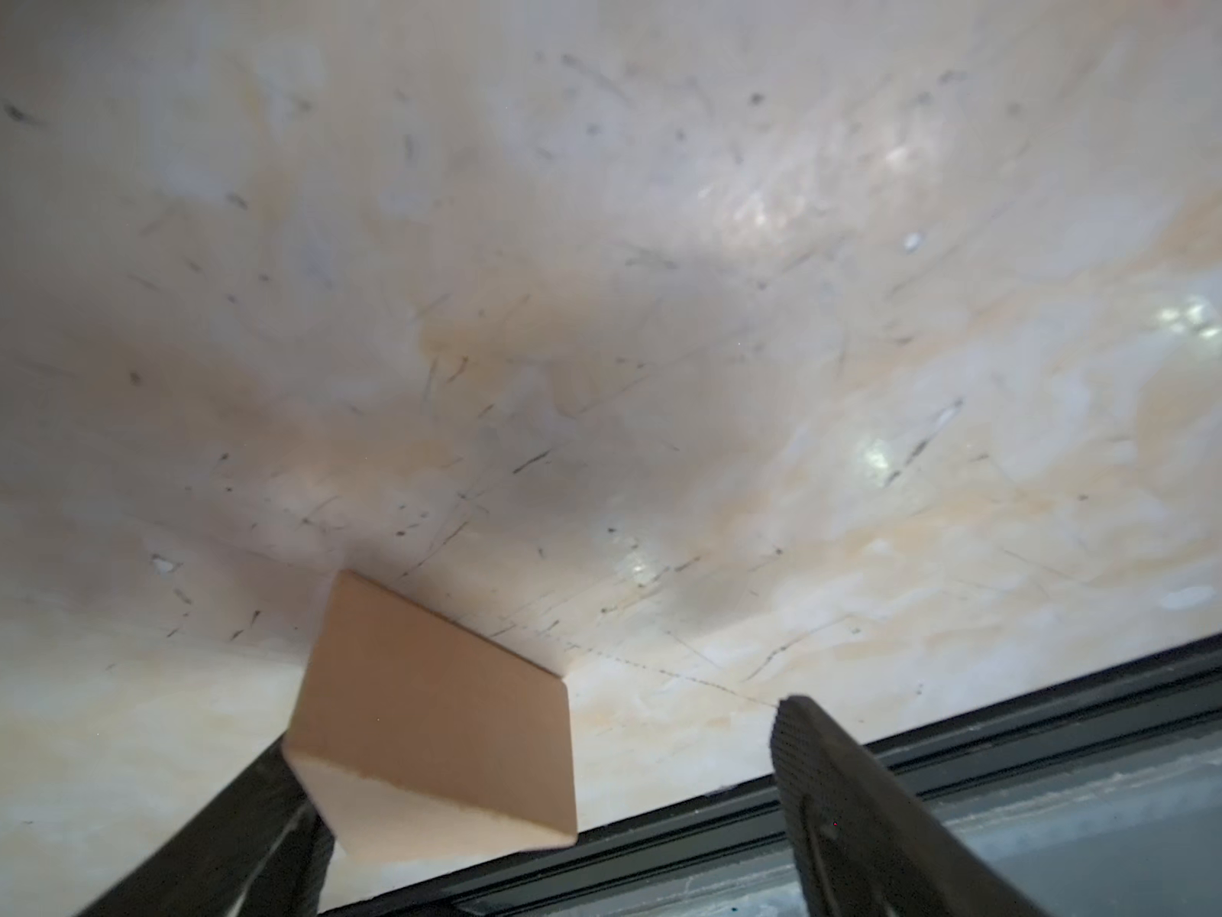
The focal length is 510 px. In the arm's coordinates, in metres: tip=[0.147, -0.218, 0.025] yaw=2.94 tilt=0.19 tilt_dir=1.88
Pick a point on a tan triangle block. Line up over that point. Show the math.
Tan triangle block: at (436, 715)
Spot straight below the gripper: (550, 642)
Gap right in the image ≈ -0.020 m
Gap up in the image ≈ 0.009 m, after correcting for the viewing angle (in raw pixels, the point is below the landing spot)
Image right, in the arm's axes = (cos(yaw), sin(yaw)) = (cos(2.94), sin(2.94)) = (-0.980, 0.200)
Image up, in the arm's axes = (-sin(yaw), cos(yaw)) = (-0.200, -0.980)
Move = gap right · image right + gap up · image up = -0.020 · (-0.980, 0.200) + 0.009 · (-0.200, -0.980) = (0.018, -0.013) m
New position = tip + move = (0.147, -0.218) + (0.018, -0.013) = (0.165, -0.231) m
Length of the move = √(0.018² + (-0.013)²) = 0.022 m
Lined up to begin with (within 0.02 m)? 0.022 ≥ 0.02, so no
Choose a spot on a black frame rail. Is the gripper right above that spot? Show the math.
Black frame rail: at (1012, 725)
Spot straight below the gripper: (550, 642)
Gap right in the image ≈ 0.132 m
Gap up in the image ≈ -0.054 m
Image right, in the arm's axes = (cos(yaw), sin(yaw)) = (cos(2.94), sin(2.94)) = (-0.980, 0.200)
Image up, in the arm's axes = (-sin(yaw), cos(yaw)) = (-0.200, -0.980)
Move = gap right · image right + gap up · image up = 0.132 · (-0.980, 0.200) + (-0.054) · (-0.200, -0.980) = (-0.119, 0.079) m
New position = tip + move = (0.147, -0.218) + (-0.119, 0.079) = (0.028, -0.139) m
Length of the move = √((-0.119)² + 0.079²) = 0.143 m
Lined up (within 0.02 m)? 0.143 ≥ 0.02, so no
